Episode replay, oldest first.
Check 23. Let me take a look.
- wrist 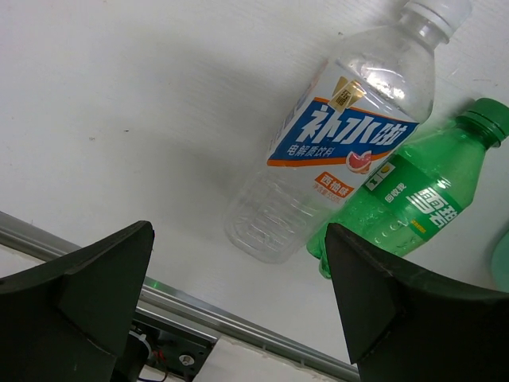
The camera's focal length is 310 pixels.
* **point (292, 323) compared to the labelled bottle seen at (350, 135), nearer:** the labelled bottle seen at (350, 135)
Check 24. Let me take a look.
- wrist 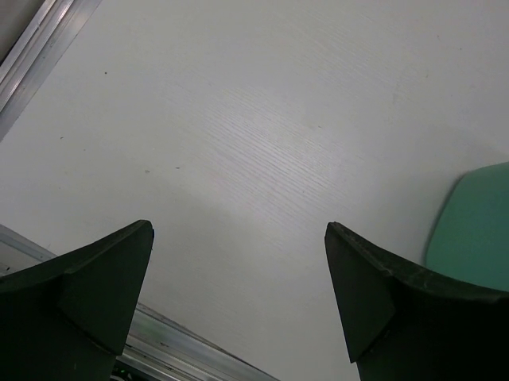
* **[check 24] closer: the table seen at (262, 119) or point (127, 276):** point (127, 276)
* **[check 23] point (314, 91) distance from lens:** 17.9 centimetres
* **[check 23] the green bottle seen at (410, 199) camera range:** 19.7 centimetres
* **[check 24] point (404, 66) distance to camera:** 40.9 centimetres
